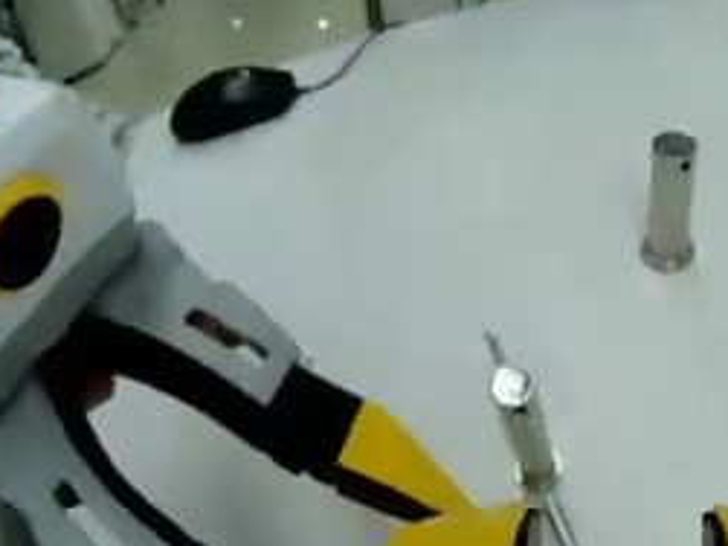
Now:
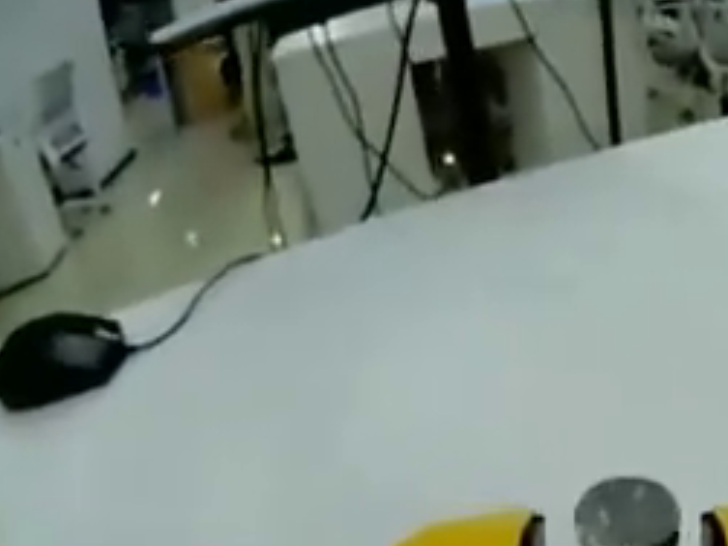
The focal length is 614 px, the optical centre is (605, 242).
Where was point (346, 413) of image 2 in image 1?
[490, 127]
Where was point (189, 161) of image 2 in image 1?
out of view
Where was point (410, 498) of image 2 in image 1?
[537, 174]
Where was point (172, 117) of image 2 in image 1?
out of view
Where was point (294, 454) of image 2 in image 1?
[454, 151]
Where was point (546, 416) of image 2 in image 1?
[623, 136]
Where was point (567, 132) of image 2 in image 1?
out of view
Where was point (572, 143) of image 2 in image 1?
out of view
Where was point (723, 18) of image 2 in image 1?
out of view
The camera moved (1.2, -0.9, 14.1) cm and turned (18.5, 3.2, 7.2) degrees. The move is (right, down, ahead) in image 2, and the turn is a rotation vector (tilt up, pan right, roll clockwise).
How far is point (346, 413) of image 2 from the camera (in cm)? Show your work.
Same point in image 1: (490, 127)
Lens distortion: too large to triangulate
Estimated depth: about 22.3 cm
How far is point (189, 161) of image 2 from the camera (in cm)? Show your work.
Same point in image 1: out of view, so can't triangulate
Estimated depth: about 327.2 cm
